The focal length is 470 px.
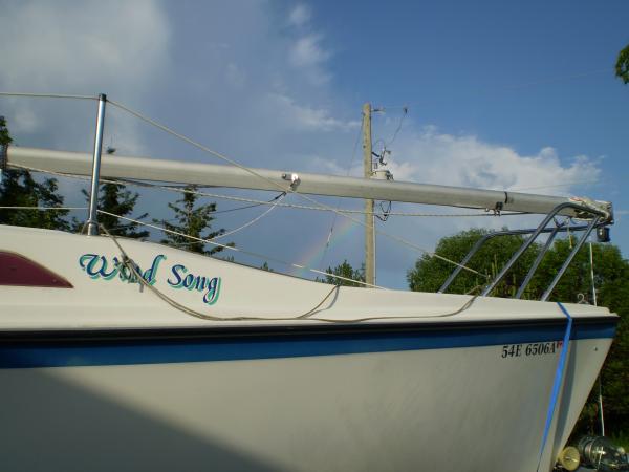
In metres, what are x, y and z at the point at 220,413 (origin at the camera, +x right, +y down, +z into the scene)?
(-0.45, 0.84, 2.24)

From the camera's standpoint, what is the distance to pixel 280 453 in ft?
7.91

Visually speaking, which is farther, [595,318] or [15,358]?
[595,318]

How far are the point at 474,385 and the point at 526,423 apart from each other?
2.57 feet

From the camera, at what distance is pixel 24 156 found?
3447 mm

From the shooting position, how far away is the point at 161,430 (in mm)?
2127

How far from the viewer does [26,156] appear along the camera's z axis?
345cm

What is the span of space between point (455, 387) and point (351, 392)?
833 mm

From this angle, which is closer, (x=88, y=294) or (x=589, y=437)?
(x=88, y=294)

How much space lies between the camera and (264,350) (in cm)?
234

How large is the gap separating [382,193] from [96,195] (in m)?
2.45

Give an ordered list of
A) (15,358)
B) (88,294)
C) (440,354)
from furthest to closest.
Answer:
1. (440,354)
2. (88,294)
3. (15,358)

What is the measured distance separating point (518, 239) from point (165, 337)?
2397 centimetres

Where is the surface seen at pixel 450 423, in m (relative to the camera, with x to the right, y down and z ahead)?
(0.88, 1.21, 3.05)

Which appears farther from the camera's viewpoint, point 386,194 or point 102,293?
point 386,194

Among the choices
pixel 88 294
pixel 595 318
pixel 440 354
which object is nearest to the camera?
pixel 88 294

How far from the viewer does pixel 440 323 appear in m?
2.92

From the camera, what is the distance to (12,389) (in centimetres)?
188

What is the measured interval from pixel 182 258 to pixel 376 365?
1.23 metres

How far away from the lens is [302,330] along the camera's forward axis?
2430 millimetres

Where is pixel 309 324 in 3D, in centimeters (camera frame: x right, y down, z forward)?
(-2, 46, 246)

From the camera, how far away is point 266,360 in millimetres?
2340

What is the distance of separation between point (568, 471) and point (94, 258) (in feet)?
13.0
